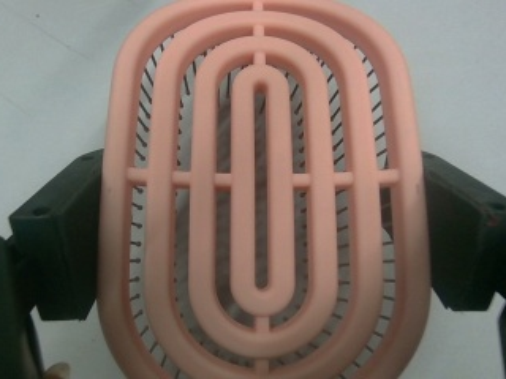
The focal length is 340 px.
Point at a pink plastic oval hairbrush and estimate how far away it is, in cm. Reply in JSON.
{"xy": [212, 311], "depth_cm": 7.0}
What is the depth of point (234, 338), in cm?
7.1
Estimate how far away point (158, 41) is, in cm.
8.4
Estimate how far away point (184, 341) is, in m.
0.068
